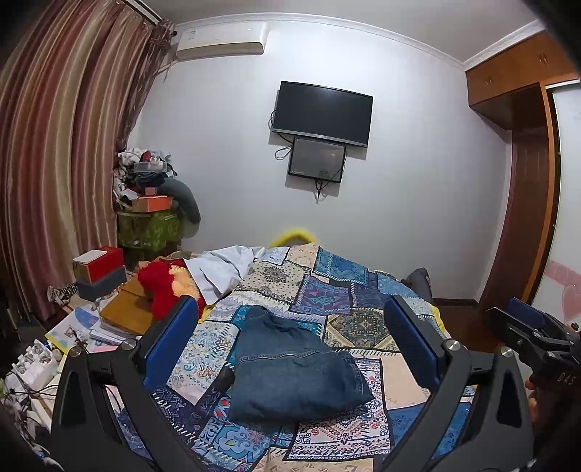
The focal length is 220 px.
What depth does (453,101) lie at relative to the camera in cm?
142.1

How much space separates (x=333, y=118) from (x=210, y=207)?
123.6 centimetres

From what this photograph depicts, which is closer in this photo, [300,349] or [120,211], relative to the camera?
[300,349]

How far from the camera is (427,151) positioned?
1569mm

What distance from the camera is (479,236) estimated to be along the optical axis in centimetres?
169.4

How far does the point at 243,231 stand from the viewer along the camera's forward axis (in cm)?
184.1

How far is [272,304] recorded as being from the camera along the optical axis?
0.729m

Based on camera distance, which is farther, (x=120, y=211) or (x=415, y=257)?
(x=415, y=257)

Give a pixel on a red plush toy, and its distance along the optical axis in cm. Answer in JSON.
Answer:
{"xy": [163, 287], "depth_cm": 59.8}

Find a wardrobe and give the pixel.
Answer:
[527, 182]

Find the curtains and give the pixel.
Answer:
(55, 163)

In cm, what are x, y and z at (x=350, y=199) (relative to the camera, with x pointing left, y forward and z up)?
(-47.7, 172.5, 27.5)

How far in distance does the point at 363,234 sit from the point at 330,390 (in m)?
1.577

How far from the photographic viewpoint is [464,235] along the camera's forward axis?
1.705 metres

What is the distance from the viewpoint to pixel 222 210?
1807 millimetres

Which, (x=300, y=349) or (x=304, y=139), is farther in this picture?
(x=304, y=139)

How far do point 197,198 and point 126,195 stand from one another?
0.639 m

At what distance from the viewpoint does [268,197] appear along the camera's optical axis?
1.765 meters

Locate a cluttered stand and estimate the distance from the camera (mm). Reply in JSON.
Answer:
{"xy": [149, 203], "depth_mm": 1268}

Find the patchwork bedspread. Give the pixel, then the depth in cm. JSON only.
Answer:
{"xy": [356, 320], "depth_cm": 62.9}

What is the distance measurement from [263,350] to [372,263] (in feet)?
5.253

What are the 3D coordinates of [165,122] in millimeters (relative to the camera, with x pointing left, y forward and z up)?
(1153, 1643, 1024)

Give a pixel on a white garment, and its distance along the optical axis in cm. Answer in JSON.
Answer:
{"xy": [225, 267], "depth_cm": 87.5}
